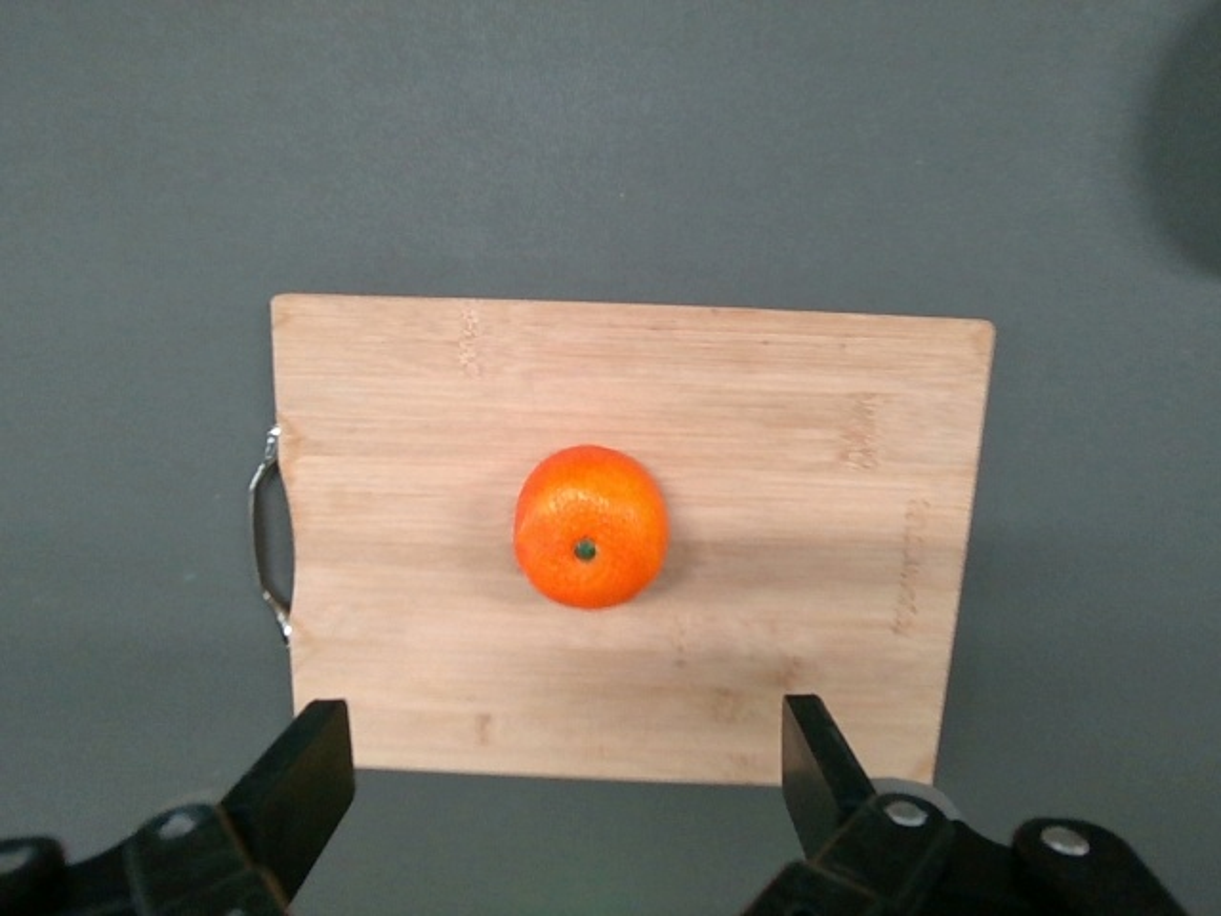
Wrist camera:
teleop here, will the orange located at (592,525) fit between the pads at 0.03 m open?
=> No
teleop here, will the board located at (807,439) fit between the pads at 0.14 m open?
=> No
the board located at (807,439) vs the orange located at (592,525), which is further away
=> The board
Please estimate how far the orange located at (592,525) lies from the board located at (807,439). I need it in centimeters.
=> About 11.6 cm
